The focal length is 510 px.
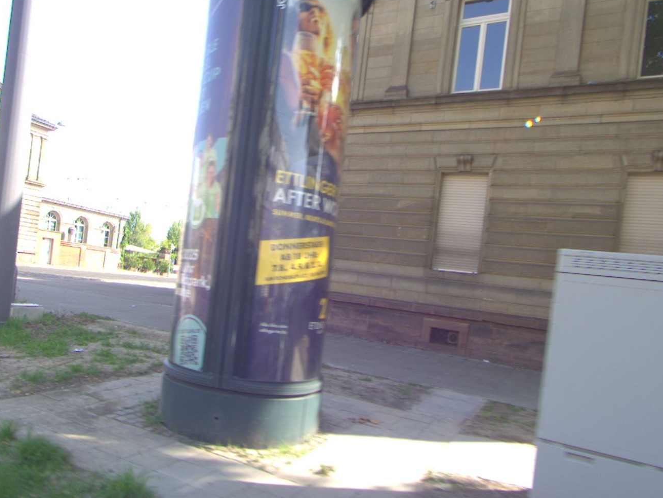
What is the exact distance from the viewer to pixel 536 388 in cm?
815

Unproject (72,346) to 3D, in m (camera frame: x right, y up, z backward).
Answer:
(-3.49, -1.26, -6.42)

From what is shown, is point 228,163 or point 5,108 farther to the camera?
point 5,108

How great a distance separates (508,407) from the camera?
21.3 feet

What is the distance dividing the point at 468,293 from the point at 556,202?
241 centimetres

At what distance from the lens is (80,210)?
45976mm

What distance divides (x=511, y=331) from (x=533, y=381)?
6.67 ft

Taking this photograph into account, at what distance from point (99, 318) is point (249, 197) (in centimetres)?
690

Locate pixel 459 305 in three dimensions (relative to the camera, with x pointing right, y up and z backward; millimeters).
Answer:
(2734, -1175, -11270)

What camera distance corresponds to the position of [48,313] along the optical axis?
8.78 metres

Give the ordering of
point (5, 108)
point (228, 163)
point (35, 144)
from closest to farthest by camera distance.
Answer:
point (228, 163), point (5, 108), point (35, 144)

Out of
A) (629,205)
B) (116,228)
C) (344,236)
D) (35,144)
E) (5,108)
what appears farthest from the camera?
(116,228)

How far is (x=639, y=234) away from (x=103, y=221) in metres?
47.8

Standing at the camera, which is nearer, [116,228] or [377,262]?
[377,262]

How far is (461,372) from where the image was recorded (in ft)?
28.8

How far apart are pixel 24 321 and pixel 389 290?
761 cm

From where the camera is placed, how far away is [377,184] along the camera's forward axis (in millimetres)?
12318

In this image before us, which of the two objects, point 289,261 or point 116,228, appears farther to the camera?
point 116,228

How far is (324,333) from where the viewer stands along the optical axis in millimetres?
4565

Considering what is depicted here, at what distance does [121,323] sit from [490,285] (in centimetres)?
761

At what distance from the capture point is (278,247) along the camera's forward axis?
13.6 feet

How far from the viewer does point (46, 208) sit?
42.9 meters

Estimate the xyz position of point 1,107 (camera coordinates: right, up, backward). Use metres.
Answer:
(-4.70, 1.95, -6.84)
